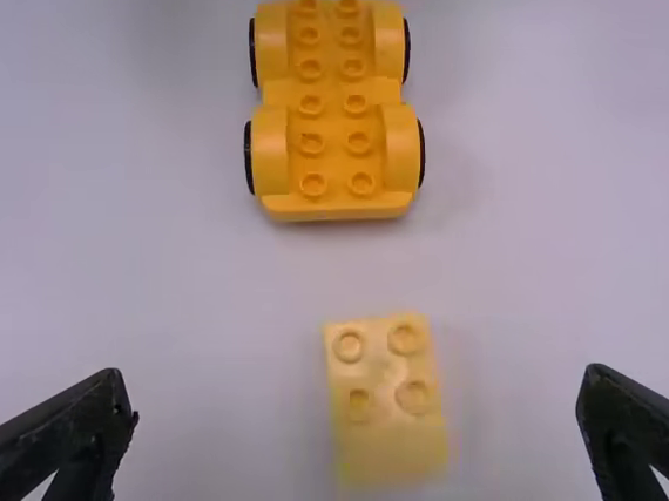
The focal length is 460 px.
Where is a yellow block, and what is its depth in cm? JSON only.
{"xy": [387, 408], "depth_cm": 12.9}
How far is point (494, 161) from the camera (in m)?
0.185
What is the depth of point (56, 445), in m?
0.073
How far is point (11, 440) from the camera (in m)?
0.065
